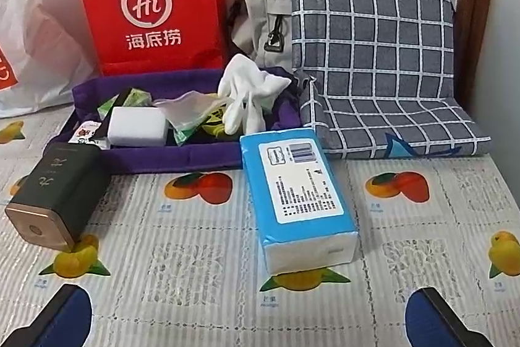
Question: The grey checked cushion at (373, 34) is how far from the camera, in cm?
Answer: It's 53.0 cm away.

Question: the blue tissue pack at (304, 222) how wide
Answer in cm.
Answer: Probably around 8.6 cm.

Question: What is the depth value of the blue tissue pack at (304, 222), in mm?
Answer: Looks like 344 mm.

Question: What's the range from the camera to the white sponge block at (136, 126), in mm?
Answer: It's roughly 500 mm from the lens.

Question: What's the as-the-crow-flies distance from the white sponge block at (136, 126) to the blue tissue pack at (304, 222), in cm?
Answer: The distance is about 28.0 cm.

